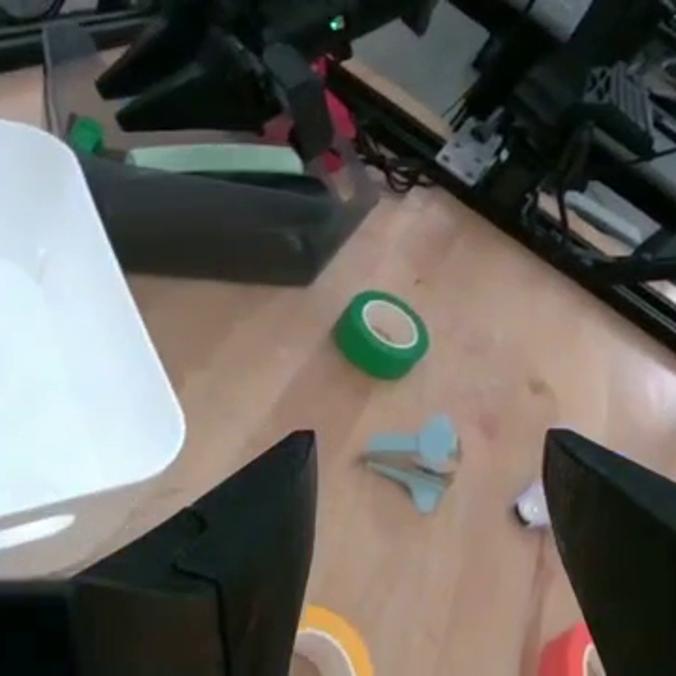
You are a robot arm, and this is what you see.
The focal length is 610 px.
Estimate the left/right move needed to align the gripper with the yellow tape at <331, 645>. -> 2.7 cm to the left
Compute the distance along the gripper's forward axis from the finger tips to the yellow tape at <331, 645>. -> 10.0 cm
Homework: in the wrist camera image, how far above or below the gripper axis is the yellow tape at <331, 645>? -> 15.1 cm down
